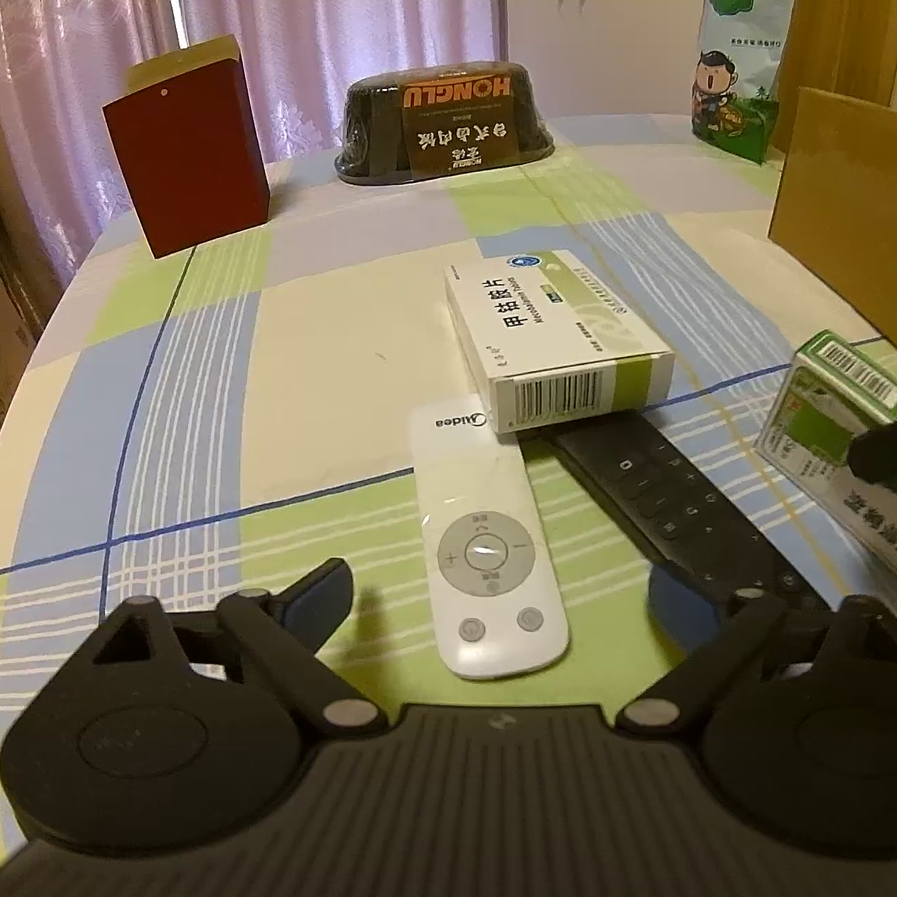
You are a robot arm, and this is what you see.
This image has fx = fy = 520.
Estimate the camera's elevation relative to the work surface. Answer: 165 millimeters
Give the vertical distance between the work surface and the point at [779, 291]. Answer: 0 millimeters
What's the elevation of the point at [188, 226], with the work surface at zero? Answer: 20 millimeters
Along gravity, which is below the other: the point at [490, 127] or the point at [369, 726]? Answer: the point at [490, 127]
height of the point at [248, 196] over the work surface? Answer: 28 millimeters
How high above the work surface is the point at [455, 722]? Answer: 97 millimeters
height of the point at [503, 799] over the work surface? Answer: 104 millimeters
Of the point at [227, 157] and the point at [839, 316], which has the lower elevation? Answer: the point at [839, 316]
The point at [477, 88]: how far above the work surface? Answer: 74 millimeters
